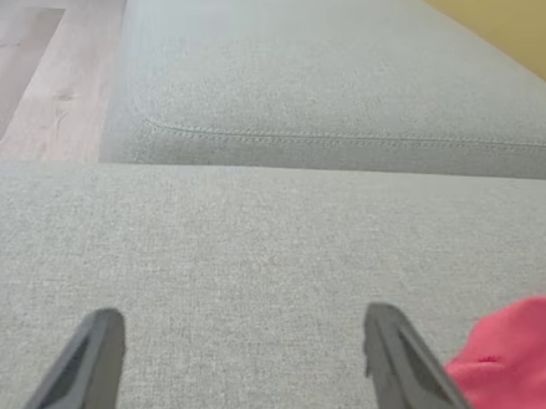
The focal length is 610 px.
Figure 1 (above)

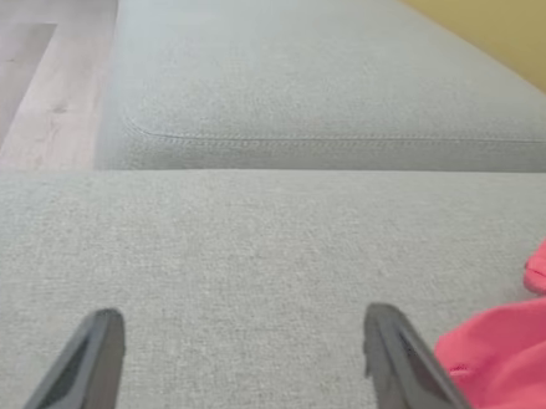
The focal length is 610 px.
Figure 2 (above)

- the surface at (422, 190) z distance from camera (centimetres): 45.0
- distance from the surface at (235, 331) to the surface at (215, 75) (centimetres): 46.4
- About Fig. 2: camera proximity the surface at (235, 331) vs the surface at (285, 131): surface at (235, 331)
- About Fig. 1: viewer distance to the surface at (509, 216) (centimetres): 40.3
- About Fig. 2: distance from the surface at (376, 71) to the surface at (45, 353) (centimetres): 57.4
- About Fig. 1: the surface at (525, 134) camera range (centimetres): 66.4
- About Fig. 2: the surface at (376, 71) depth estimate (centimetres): 74.2
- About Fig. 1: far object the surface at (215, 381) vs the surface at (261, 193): surface at (261, 193)
